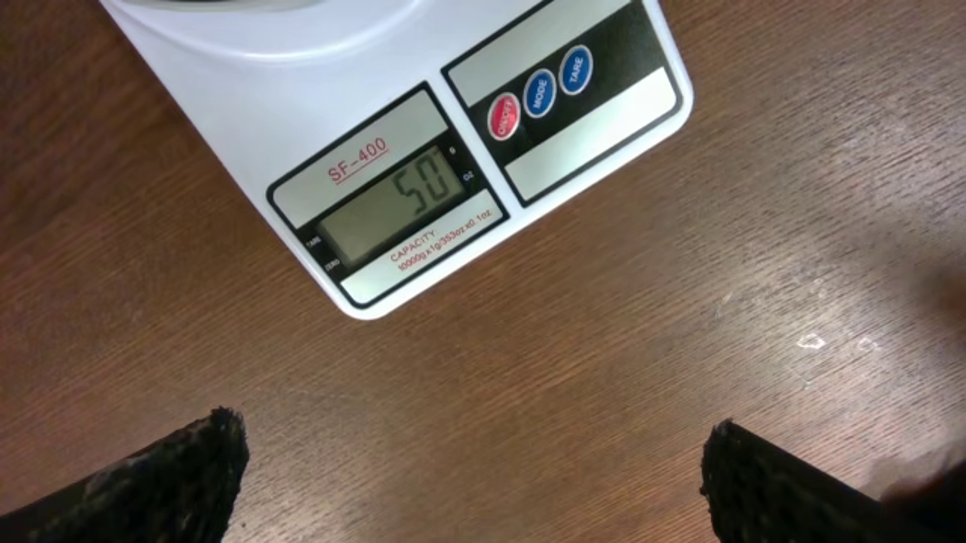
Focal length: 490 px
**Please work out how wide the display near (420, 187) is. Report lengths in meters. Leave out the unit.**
0.018

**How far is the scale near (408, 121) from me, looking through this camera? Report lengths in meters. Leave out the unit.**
0.166

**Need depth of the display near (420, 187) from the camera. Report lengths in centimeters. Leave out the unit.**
17.5

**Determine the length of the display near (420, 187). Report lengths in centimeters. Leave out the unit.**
5.1

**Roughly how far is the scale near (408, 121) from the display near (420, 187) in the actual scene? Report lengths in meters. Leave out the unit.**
0.023

